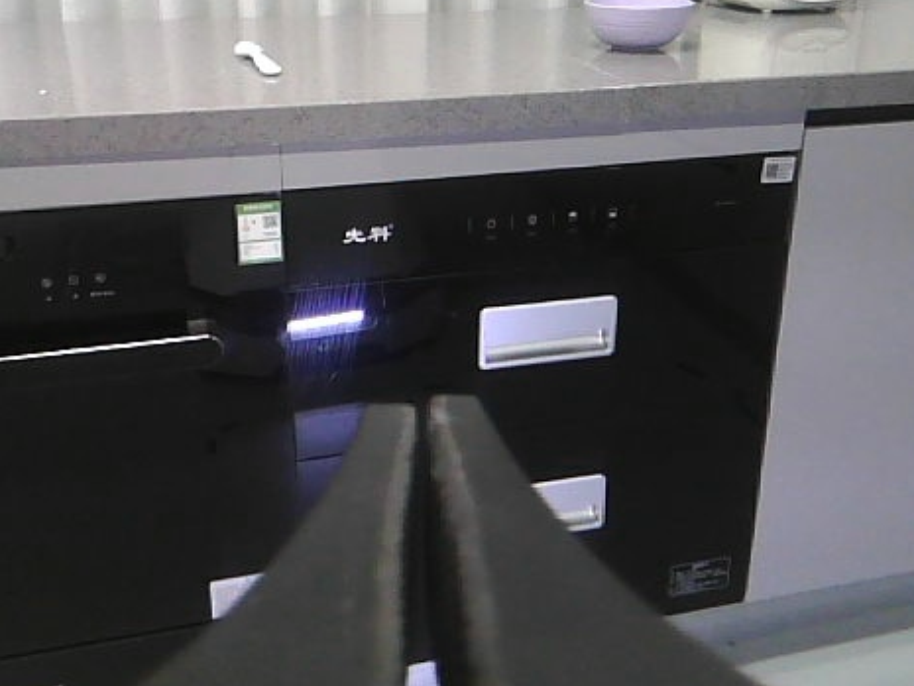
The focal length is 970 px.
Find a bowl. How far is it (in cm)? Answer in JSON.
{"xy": [629, 20], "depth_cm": 118.6}
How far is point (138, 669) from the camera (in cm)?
112.2
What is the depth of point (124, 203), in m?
0.921
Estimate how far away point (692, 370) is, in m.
1.154
